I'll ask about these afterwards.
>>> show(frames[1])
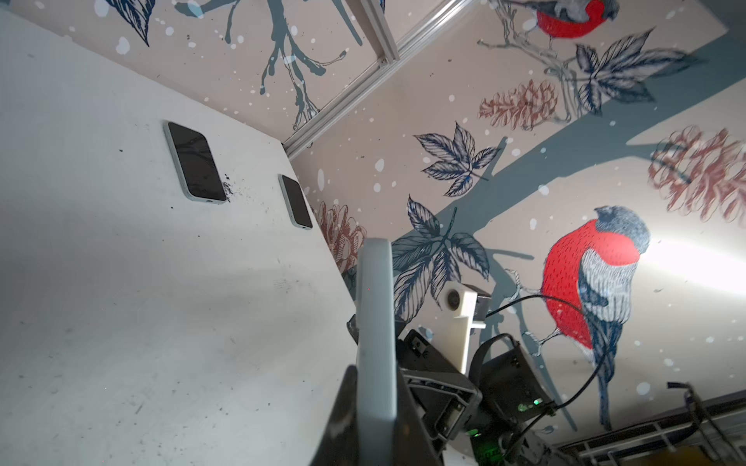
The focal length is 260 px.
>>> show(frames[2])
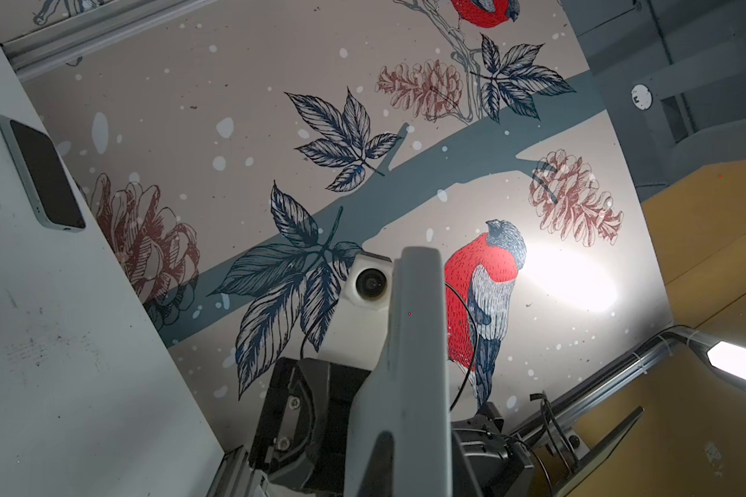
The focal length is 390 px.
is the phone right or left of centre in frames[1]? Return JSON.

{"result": "left"}

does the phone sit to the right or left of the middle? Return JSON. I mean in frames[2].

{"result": "left"}

